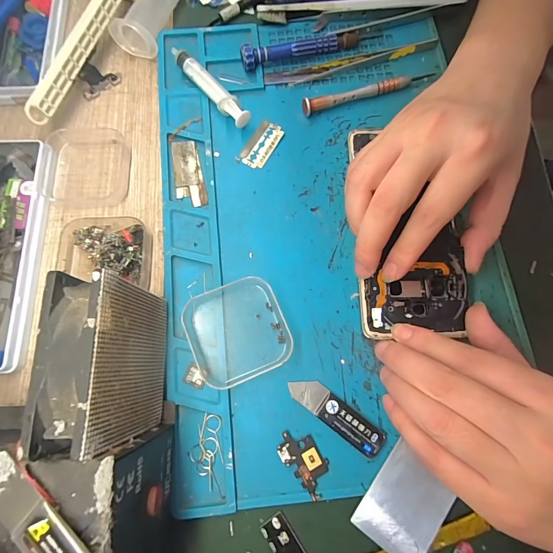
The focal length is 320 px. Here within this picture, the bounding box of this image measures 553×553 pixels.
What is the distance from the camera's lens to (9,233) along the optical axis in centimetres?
23.9

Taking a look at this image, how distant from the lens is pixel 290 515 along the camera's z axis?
19.7 centimetres

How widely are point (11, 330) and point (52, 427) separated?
4.73 inches

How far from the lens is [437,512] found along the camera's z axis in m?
0.193

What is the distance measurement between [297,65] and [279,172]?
0.106 meters

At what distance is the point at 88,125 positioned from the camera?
268 mm

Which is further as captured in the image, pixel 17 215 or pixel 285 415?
pixel 17 215

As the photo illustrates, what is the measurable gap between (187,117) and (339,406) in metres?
0.250

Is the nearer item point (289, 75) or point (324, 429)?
point (324, 429)

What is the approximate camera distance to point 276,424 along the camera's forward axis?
0.208 meters

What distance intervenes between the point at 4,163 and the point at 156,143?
0.122 m

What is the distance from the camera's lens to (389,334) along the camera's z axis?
0.213 meters

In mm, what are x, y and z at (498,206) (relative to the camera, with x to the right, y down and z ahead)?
(142, -45, 201)

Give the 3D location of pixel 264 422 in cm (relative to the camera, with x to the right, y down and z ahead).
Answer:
(-0.8, 9.6, 20.9)

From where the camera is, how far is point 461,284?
0.707 ft

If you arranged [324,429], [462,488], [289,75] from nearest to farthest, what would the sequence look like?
1. [462,488]
2. [324,429]
3. [289,75]

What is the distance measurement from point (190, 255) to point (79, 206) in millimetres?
102

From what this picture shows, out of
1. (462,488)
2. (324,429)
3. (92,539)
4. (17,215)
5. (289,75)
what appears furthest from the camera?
(289,75)

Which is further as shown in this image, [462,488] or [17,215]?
[17,215]

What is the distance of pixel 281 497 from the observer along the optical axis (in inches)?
7.76

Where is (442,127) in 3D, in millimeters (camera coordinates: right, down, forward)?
(91, -82, 173)

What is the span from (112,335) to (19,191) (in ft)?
0.527

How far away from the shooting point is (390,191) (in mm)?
182
